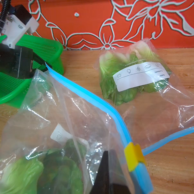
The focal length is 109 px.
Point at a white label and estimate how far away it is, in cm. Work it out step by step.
Position in the image: (140, 75)
Endpoints: (114, 81), (164, 67)
Apparent size = sqrt((164 - 114)^2 + (81 - 67)^2) = 52 px
Physical size ≈ 14.6 cm
Distance = focal length * physical size / apparent size = 109 * 14.6 / 52 = 30.6 cm
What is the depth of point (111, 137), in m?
0.102
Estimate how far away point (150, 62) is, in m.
0.301
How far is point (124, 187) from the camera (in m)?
0.059
